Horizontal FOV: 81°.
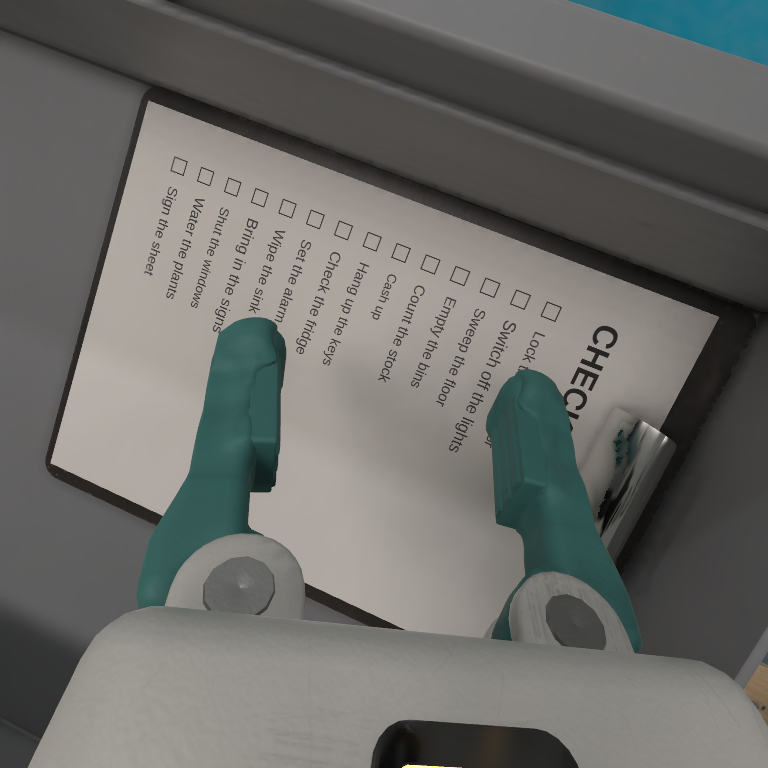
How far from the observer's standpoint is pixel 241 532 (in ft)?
0.23

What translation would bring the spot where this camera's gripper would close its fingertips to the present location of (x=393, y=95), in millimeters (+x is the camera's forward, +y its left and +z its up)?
(14, -1, 87)

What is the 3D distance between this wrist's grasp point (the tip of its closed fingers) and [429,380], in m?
0.10

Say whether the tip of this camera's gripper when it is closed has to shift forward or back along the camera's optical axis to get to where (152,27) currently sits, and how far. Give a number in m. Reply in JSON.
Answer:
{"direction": "forward", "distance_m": 0.035}

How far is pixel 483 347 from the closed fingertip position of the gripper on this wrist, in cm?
10.9

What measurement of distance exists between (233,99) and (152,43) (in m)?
0.04

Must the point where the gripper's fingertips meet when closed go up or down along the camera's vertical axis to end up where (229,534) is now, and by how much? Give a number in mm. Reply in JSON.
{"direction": "down", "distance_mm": 25}

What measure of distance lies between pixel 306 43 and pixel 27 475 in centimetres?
28.7

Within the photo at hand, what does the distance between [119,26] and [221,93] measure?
42mm

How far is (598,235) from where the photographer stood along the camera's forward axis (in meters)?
0.19

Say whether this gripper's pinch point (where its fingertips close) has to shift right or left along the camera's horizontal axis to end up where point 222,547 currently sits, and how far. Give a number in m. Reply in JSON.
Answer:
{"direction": "left", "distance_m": 0.026}

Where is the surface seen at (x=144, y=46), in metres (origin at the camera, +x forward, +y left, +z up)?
(0.181, 0.097, 0.136)

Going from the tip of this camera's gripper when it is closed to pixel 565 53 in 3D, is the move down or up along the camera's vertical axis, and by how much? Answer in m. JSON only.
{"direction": "up", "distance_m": 0.076}

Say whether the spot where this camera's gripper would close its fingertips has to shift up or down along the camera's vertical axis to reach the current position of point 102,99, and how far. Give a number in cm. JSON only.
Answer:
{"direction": "up", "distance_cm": 14.9}

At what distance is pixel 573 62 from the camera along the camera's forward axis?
0.342 feet

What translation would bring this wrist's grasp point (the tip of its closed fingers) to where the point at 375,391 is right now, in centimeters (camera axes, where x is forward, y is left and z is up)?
(10.8, 0.7, -0.5)

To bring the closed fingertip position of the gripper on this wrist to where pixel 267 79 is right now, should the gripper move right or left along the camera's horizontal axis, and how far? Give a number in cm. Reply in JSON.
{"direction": "left", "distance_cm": 4.5}

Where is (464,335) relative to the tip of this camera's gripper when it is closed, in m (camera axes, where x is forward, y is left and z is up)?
(0.097, -0.037, 0.023)

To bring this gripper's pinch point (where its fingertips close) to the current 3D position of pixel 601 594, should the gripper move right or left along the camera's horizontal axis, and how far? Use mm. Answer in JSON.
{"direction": "right", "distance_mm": 35}

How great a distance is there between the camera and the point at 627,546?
0.732 ft
